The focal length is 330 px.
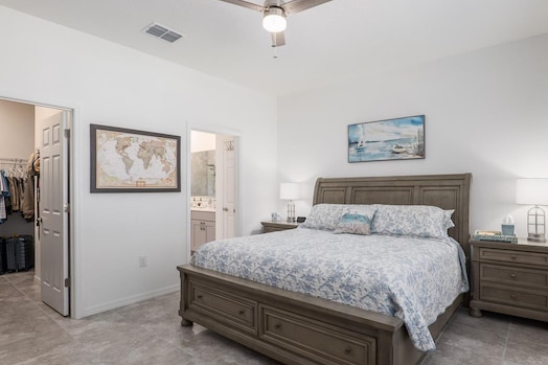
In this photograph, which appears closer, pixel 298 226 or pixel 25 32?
pixel 25 32

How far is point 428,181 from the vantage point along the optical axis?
387cm

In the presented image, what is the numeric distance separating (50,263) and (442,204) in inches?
173

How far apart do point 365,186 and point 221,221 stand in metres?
2.62

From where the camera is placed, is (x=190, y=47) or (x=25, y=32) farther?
(x=190, y=47)

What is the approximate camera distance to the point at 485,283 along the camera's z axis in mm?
3097

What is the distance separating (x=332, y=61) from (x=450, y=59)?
1381 millimetres

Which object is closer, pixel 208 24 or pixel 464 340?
pixel 464 340

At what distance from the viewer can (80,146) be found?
343cm

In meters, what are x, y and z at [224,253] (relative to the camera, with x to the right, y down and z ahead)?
(-0.42, 0.61, 2.86)

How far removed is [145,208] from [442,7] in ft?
11.8

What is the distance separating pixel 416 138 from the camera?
13.3 ft

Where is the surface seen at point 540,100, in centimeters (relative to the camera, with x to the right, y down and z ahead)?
(271, -83, 326)

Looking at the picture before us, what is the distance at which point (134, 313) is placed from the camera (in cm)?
345

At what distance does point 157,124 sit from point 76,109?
0.84 meters

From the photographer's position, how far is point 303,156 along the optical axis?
5.25m

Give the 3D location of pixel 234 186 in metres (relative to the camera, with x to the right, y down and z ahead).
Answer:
(-0.60, 0.07, 5.17)

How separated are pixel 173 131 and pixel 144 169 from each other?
24.0 inches

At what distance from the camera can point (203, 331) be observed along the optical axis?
2.98 metres

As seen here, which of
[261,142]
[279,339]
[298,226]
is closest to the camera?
[279,339]

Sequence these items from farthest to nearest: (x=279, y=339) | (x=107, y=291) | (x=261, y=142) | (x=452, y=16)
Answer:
(x=261, y=142) > (x=107, y=291) > (x=452, y=16) > (x=279, y=339)

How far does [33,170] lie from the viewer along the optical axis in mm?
4531

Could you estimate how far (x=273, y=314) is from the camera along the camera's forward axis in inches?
92.5
